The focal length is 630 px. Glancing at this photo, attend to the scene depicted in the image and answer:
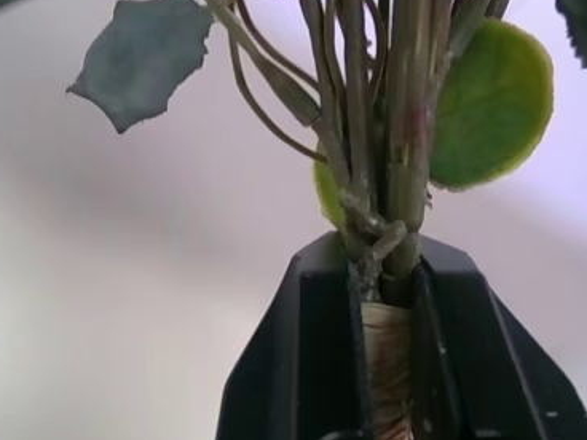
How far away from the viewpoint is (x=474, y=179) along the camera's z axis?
0.337 ft

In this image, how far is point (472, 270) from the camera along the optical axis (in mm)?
85

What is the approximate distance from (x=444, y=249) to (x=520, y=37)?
0.038m

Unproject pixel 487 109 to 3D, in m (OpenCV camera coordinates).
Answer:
(0.031, -0.018, 0.100)

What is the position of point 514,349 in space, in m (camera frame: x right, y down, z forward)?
(0.025, 0.015, 0.071)

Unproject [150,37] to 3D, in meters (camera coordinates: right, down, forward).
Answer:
(-0.025, -0.032, 0.108)

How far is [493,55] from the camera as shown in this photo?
99 mm

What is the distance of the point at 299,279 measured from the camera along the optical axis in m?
0.085

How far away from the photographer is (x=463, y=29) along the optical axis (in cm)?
9.1

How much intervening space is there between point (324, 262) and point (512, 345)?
2.8 cm

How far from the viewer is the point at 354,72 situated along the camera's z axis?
0.292ft

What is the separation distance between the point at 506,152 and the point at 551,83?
13 mm

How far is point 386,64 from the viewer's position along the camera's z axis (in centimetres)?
9.1

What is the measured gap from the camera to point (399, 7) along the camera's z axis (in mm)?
86

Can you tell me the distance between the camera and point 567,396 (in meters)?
0.067
